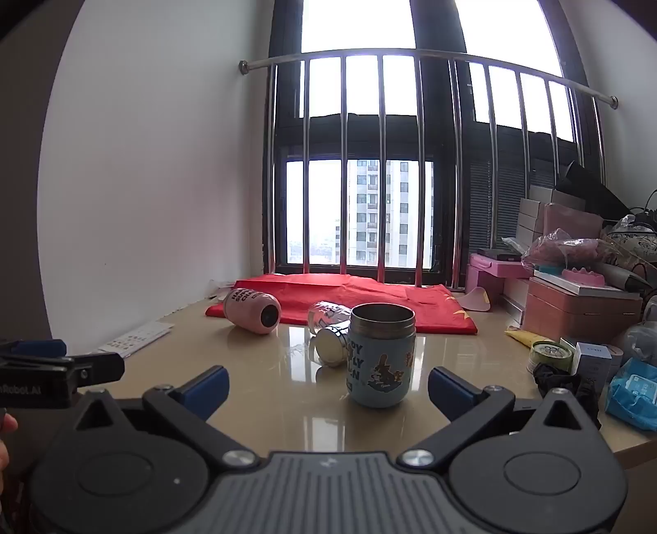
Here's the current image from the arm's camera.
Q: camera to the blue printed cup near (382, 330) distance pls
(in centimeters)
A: 32.5 cm
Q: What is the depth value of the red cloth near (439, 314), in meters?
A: 0.728 m
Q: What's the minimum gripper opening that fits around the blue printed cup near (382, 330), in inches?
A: 3.0 in
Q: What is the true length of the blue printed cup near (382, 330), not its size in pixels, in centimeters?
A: 13.4 cm
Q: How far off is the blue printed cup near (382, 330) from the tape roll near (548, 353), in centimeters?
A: 31.7 cm
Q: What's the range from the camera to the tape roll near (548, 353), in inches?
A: 15.8 in
